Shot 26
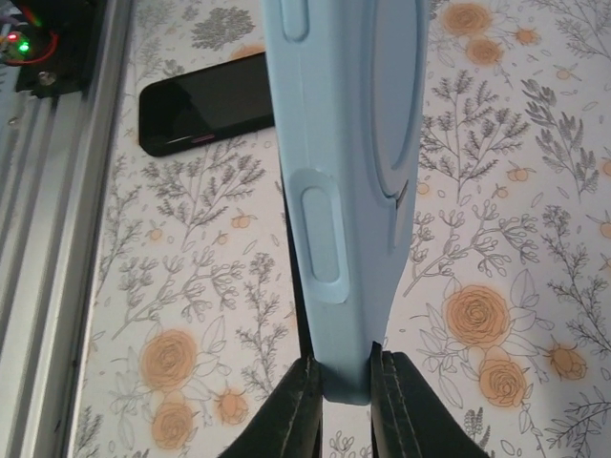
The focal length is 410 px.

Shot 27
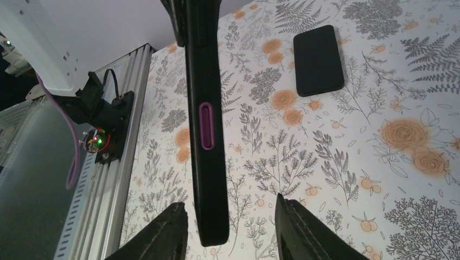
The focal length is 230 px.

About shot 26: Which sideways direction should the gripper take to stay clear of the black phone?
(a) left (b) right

b

